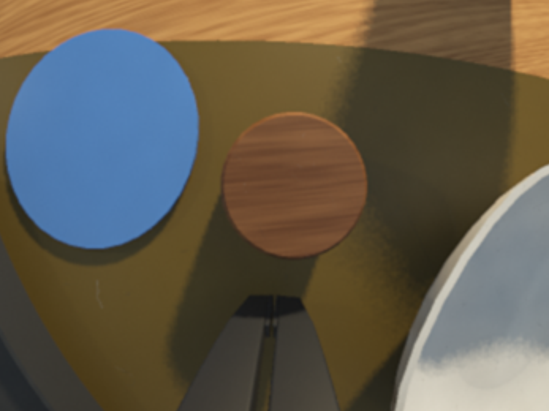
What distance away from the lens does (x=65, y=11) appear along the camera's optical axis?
0.12m

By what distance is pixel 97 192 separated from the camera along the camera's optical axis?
0.393 feet

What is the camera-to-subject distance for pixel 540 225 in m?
0.13

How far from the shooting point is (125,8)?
0.402ft

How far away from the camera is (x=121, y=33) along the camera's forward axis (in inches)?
4.63

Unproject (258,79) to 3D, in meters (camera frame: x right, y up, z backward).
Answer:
(-0.007, 0.048, -0.127)

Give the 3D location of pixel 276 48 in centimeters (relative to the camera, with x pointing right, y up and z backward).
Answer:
(0.0, 6.2, -12.7)

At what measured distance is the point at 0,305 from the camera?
102 millimetres

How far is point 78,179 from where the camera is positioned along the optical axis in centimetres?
11.9

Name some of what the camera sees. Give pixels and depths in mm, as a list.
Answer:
- bowl [522,337]: 139 mm
- cylinder [293,185]: 96 mm
- coaster [102,138]: 119 mm

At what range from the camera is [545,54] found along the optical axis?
5.55 inches
